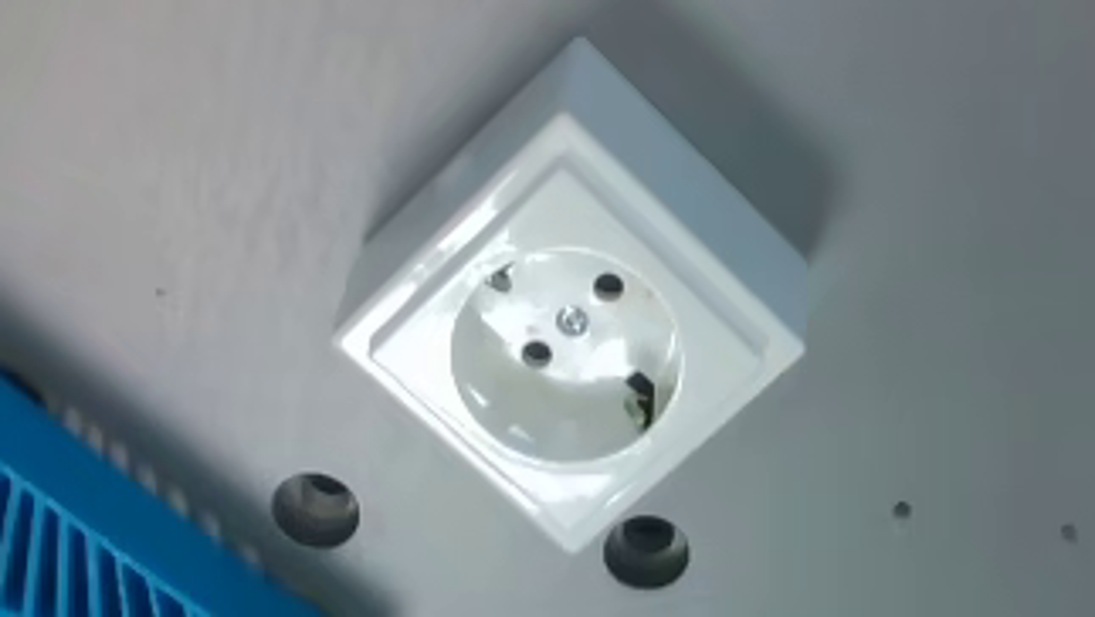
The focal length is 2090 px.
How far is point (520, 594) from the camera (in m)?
0.442
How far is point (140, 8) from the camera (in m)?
0.381
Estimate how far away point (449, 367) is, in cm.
36.0
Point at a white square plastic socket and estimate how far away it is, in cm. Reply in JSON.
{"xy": [574, 306], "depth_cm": 37.4}
